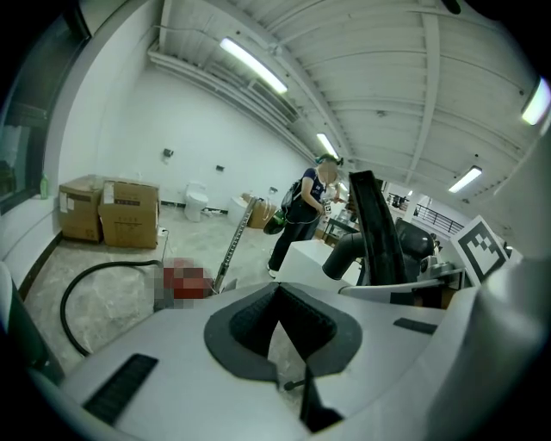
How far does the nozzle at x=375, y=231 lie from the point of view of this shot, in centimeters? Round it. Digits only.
15

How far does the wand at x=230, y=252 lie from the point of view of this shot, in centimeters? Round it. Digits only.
56

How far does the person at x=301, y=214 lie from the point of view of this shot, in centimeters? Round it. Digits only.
142

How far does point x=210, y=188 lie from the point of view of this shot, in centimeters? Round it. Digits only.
262

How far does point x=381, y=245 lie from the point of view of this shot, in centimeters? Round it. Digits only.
14

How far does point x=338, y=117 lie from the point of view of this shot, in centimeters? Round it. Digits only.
207

